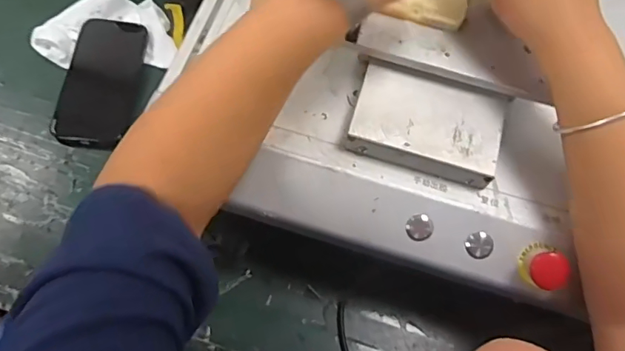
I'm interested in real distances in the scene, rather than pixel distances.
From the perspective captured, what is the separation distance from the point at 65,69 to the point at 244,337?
37.9cm

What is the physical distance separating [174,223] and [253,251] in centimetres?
20.6

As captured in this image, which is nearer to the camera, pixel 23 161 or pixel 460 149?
pixel 460 149

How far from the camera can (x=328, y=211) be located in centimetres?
41.4

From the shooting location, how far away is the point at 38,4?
0.616 m

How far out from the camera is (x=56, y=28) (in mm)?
605

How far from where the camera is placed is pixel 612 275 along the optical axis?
1.151 ft

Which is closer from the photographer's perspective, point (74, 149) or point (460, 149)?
point (460, 149)

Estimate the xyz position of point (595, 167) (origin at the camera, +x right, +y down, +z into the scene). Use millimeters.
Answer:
(202, -6, 352)

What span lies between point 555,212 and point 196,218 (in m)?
0.281

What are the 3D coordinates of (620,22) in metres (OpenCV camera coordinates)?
(0.307, -0.152, 0.491)

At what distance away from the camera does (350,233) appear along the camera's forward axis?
1.342 feet

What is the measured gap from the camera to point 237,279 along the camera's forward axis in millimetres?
503

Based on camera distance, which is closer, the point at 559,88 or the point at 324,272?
the point at 559,88

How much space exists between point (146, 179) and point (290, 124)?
14.0 centimetres

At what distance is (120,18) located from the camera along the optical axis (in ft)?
2.061

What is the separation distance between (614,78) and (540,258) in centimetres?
14.1

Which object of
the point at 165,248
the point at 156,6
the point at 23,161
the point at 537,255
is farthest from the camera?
the point at 156,6

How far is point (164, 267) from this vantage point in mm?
287

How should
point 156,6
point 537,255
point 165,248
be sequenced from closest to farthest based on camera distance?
1. point 165,248
2. point 537,255
3. point 156,6

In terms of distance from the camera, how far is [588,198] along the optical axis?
36.0 cm

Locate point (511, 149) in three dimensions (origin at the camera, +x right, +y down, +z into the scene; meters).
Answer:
(0.188, -0.025, 0.465)

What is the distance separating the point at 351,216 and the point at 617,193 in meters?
0.194
